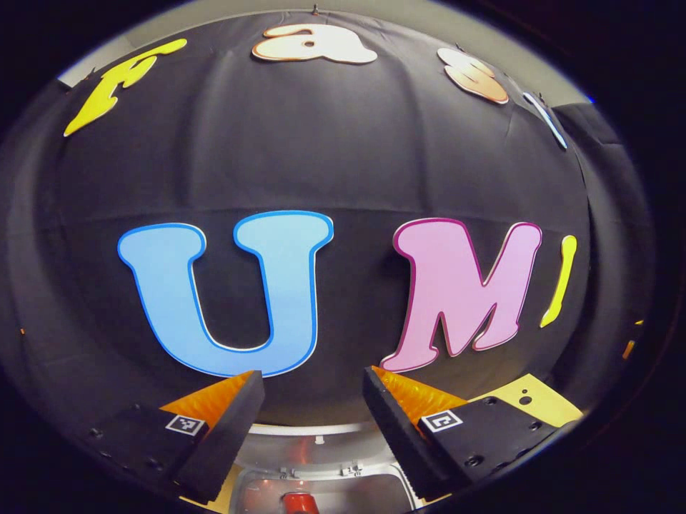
At what distance from the camera does the point at (190,148) appear? about 23.5 cm
whether the point at (289,102) is farther from the viewer than the point at (476,257) nope
Is the point at (432,384) less than 30 cm from the camera? nope
Is the gap between the camera and the point at (171,261) smaller than 16 cm? nope
